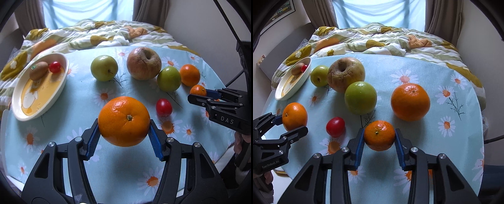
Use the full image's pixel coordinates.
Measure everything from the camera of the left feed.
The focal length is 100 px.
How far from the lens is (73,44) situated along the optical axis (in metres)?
0.54

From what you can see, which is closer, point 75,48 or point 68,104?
point 68,104

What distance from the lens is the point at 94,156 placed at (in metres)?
0.12

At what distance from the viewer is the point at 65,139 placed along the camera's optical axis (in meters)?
0.13

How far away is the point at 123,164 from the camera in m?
0.12

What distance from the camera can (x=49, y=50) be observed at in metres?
0.49

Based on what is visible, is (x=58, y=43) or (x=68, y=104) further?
(x=58, y=43)

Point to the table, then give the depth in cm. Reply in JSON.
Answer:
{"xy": [75, 100], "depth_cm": 17.3}

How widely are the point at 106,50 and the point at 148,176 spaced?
321 mm

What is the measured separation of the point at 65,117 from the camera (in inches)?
6.04

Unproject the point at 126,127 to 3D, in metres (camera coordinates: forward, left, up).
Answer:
(0.084, -0.001, -0.028)

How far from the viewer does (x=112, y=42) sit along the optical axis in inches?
19.29

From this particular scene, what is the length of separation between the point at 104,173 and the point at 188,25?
119.1cm

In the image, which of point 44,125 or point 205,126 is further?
point 205,126

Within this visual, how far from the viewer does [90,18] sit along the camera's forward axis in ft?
3.22

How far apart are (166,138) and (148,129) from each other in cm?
2.5

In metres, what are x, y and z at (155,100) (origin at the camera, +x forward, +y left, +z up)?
(0.186, -0.062, -0.009)

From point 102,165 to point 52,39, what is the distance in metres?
0.91
